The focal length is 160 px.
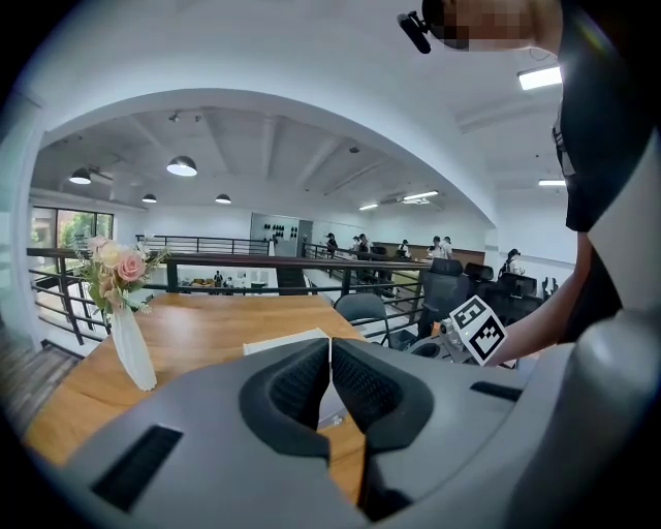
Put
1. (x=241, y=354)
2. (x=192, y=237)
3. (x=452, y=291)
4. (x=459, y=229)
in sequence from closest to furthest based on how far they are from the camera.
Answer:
(x=241, y=354)
(x=452, y=291)
(x=459, y=229)
(x=192, y=237)

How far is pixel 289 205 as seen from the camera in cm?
609.2

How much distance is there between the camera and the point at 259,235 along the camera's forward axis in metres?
6.03

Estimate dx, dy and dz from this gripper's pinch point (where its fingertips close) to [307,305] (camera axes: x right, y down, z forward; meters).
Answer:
(-0.142, 0.194, 0.785)

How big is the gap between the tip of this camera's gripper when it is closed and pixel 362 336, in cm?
60.7

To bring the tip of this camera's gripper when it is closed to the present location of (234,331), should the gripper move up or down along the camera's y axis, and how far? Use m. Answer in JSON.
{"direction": "down", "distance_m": 0.218}

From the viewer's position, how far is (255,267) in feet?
3.29

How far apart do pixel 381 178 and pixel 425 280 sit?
4.65m

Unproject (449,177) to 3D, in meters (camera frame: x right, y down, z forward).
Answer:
(1.739, -1.255, 1.764)

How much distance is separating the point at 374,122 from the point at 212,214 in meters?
6.66

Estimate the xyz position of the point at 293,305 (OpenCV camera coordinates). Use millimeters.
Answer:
(-208, 241, 865)

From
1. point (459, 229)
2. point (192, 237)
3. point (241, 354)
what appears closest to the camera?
point (241, 354)

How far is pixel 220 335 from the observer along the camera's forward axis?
491mm

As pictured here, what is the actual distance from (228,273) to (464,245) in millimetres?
8369

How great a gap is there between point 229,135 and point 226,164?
1.65m

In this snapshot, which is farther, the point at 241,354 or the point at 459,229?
the point at 459,229

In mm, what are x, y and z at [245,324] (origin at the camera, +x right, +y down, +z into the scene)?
(-363, 264, 596)

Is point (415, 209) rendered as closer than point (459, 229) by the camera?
No

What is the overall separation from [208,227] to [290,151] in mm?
4376

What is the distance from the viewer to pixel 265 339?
53.1 centimetres

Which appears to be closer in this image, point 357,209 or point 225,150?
point 225,150

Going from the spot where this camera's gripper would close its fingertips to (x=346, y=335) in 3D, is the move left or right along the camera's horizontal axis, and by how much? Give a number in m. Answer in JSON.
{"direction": "right", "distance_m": 0.064}

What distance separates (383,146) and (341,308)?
1.65 meters

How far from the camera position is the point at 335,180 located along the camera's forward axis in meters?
5.66

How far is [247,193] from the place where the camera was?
5488 millimetres

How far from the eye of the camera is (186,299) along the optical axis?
68.5cm

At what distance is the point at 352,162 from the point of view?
14.185ft
